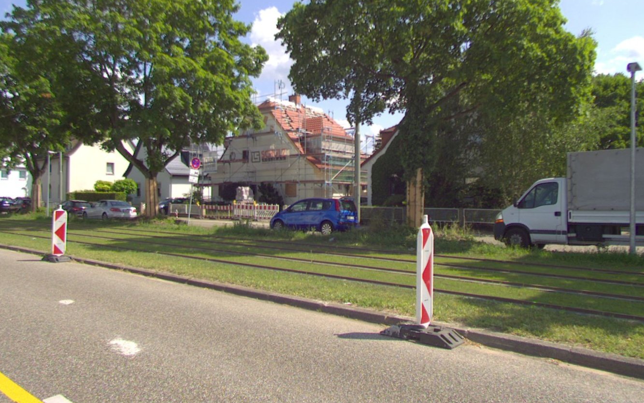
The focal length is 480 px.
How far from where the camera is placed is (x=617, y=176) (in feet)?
42.2

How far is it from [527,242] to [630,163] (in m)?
3.26

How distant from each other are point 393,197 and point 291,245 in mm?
17979

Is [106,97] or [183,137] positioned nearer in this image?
[106,97]

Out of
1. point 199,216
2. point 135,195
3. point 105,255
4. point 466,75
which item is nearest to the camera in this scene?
point 105,255

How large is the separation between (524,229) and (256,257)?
8.02m

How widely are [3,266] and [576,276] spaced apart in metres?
11.9

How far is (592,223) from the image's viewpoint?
13228 mm

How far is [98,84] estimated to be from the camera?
23.3 metres

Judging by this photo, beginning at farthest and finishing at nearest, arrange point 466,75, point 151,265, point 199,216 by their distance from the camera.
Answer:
point 199,216 → point 466,75 → point 151,265

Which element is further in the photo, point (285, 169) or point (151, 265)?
point (285, 169)

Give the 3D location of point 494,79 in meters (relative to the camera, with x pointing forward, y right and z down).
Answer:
(15.77, 5.59, -3.85)

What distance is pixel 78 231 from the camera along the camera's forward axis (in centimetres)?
2248

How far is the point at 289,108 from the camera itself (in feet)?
142

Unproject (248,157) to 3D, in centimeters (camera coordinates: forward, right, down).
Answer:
(4425, -687, -396)

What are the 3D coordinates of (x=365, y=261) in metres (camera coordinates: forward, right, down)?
(11.70, 1.03, 1.41)

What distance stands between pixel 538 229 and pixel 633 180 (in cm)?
263

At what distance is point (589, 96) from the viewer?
1437cm

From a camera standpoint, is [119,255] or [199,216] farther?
[199,216]

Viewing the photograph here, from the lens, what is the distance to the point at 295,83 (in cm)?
1800

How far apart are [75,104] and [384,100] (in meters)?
16.5

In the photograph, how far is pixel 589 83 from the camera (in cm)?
1392

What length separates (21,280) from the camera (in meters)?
8.33
